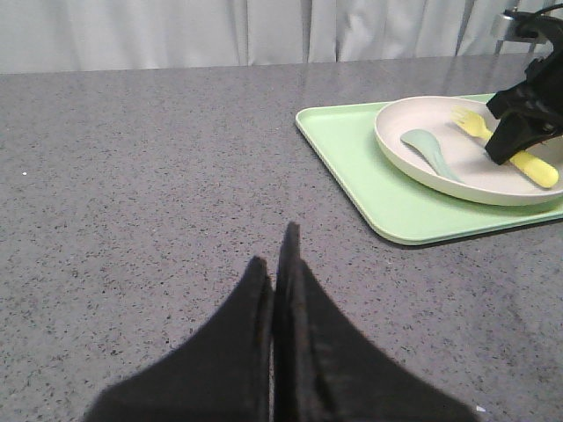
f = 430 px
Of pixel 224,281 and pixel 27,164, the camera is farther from pixel 27,164.
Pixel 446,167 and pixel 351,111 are 166 mm apart.
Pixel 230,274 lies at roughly 338 mm from the camera.
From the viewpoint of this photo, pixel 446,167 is 470 mm away.
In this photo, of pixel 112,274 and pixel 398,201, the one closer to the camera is pixel 112,274.
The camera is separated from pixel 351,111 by 586 mm.
